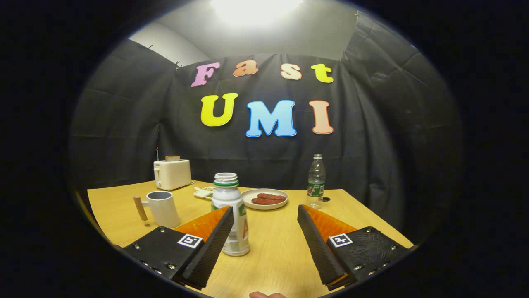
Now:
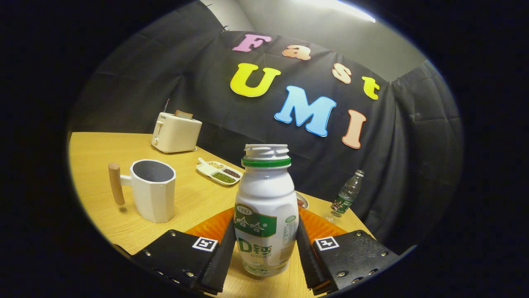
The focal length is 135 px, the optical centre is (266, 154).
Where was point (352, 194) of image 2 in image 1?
[319, 177]
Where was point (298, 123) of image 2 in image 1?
[268, 132]
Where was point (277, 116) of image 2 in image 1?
[248, 133]
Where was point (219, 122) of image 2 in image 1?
[204, 155]
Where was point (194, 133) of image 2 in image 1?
[186, 170]
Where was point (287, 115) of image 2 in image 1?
[256, 130]
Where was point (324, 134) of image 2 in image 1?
[293, 133]
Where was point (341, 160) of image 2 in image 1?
[320, 149]
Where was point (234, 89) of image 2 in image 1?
[206, 123]
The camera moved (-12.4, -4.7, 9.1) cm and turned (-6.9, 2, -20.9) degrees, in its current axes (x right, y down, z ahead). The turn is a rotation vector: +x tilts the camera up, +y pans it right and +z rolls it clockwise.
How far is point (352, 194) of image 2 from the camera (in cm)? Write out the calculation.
Same point in image 1: (319, 177)
Lens distortion: too large to triangulate
Depth by eye ≈ 33.2 cm
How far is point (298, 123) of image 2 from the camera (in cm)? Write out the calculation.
Same point in image 1: (268, 132)
Lens distortion: too large to triangulate
Depth by eye ≈ 70.6 cm
